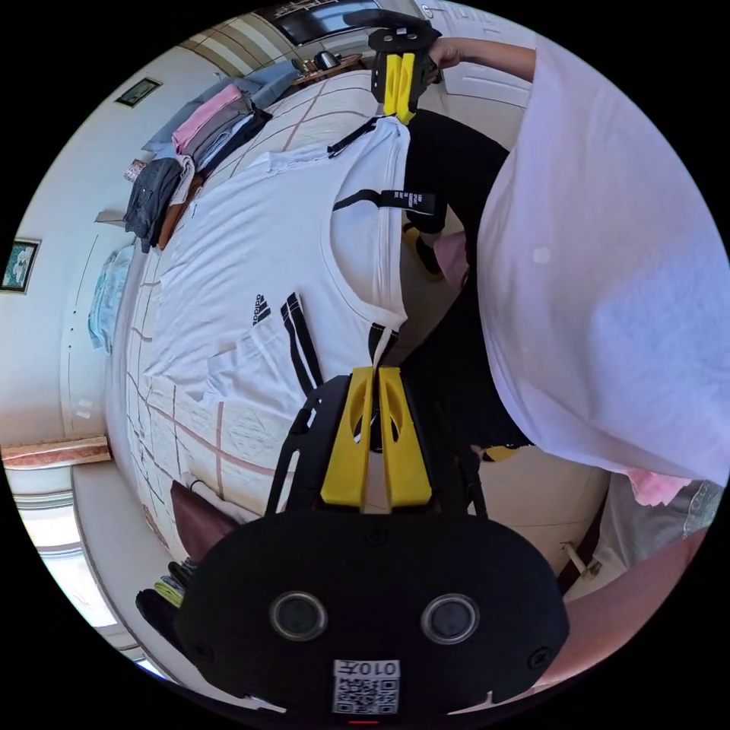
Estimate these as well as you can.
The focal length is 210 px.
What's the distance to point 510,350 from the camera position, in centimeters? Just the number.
18.6

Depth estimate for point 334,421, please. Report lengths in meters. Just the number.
0.087

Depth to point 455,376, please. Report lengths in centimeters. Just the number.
28.3

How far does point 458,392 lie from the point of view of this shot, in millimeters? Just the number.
279

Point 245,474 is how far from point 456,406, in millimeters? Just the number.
333

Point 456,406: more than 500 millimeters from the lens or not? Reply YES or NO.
NO.

